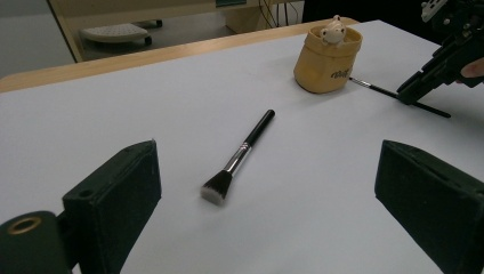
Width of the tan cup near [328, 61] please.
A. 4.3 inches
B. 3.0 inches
B
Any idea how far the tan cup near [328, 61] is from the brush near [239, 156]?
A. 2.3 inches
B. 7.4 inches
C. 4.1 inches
B
